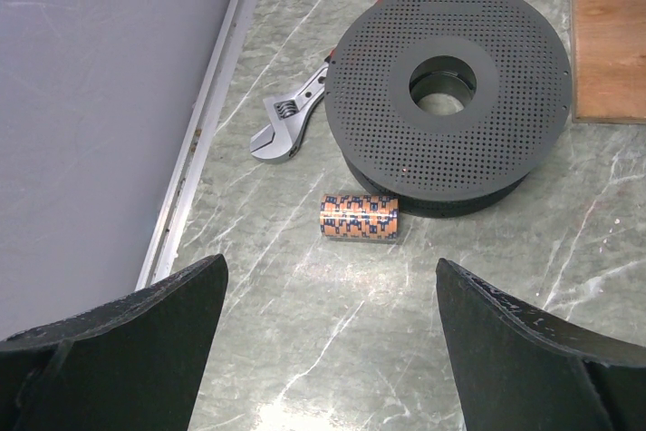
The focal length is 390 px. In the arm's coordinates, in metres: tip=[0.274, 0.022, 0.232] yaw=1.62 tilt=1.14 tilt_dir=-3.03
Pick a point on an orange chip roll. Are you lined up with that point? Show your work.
Orange chip roll: pixel (359, 217)
Going straight down, the gripper lands at: (371, 298)
Gap right in the image ≈ -0.007 m
Gap up in the image ≈ 0.066 m
Image right, in the arm's axes = (cos(yaw), sin(yaw)) = (cos(1.62), sin(1.62)) = (-0.049, 0.999)
Image up, in the arm's axes = (-sin(yaw), cos(yaw)) = (-0.999, -0.049)
Move = gap right × image right + gap up × image up = -0.007 × (-0.049, 0.999) + 0.066 × (-0.999, -0.049) = (-0.066, -0.010) m
Target = tip + move = (0.274, 0.022) + (-0.066, -0.010) = (0.208, 0.012) m
Distance to move = √((-0.066)² + (-0.010)²) = 0.067 m
Lined up (within 0.02 m)? 0.067 ≥ 0.02, so no
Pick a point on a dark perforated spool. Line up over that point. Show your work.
Dark perforated spool: pixel (452, 161)
Going straight down, the gripper lands at: (371, 298)
Gap right in the image ≈ 0.070 m
Gap up in the image ≈ 0.102 m
Image right, in the arm's axes = (cos(yaw), sin(yaw)) = (cos(1.62), sin(1.62)) = (-0.049, 0.999)
Image up, in the arm's axes = (-sin(yaw), cos(yaw)) = (-0.999, -0.049)
Move = gap right × image right + gap up × image up = 0.070 × (-0.049, 0.999) + 0.102 × (-0.999, -0.049) = (-0.105, 0.065) m
Target = tip + move = (0.274, 0.022) + (-0.105, 0.065) = (0.169, 0.087) m
Distance to move = √((-0.105)² + 0.065²) = 0.123 m
Lined up to begin with (within 0.02 m)? 0.123 ≥ 0.02, so no
